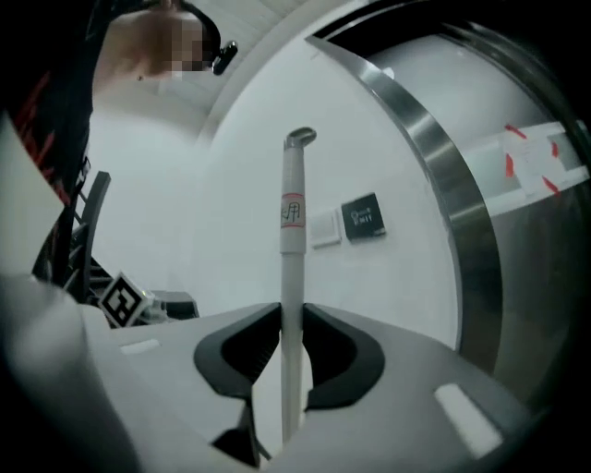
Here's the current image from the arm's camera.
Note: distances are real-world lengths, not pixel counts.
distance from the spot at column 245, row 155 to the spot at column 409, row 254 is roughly 0.915 meters
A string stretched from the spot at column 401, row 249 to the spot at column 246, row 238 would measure 0.562 meters.
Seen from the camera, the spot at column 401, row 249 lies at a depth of 0.230 meters.
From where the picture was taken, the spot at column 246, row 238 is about 0.598 meters away.
